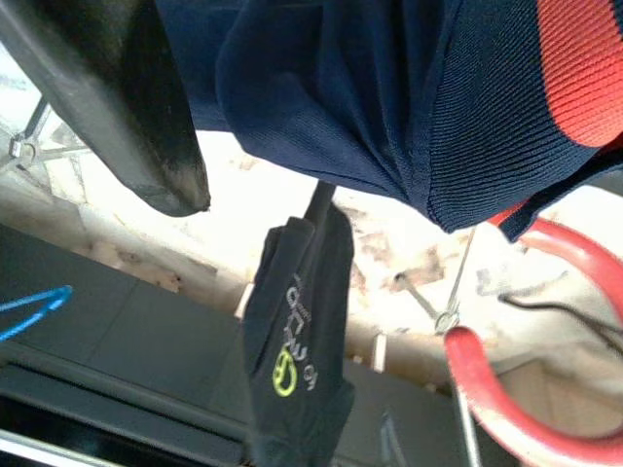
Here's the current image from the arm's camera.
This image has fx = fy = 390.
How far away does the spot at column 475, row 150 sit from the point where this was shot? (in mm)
83 mm.

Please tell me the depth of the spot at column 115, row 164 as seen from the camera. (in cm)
6.7 cm.

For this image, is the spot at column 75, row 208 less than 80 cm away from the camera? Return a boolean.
False

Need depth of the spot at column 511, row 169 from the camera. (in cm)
8.0 cm.

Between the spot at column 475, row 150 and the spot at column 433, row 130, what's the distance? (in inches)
0.4 in.

